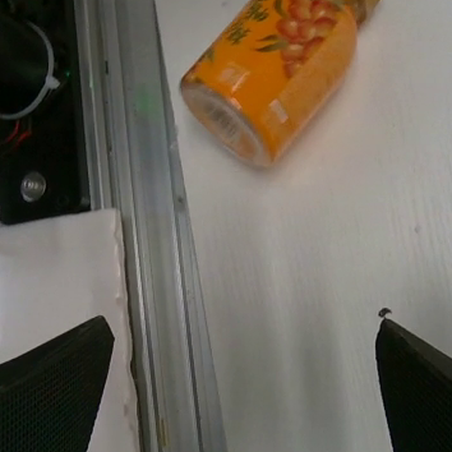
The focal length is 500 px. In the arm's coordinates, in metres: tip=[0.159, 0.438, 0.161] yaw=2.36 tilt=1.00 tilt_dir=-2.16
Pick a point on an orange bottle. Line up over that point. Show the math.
Orange bottle: at (278, 61)
Spot straight below the gripper: (321, 324)
Offset right in the image ≈ -0.010 m
Offset up in the image ≈ 0.127 m
Image right, in the arm's axes = (cos(yaw), sin(yaw)) = (cos(2.36), sin(2.36)) = (-0.710, 0.704)
Image up, in the arm's axes = (-sin(yaw), cos(yaw)) = (-0.704, -0.710)
Move = offset right × image right + offset up × image up = -0.010 × (-0.710, 0.704) + 0.127 × (-0.704, -0.710) = (-0.082, -0.097) m
New position = tip + move = (0.159, 0.438) + (-0.082, -0.097) = (0.077, 0.341) m
Length of the move = √((-0.082)² + (-0.097)²) = 0.127 m
Already lined up (within 0.02 m)? 0.127 ≥ 0.02, so no
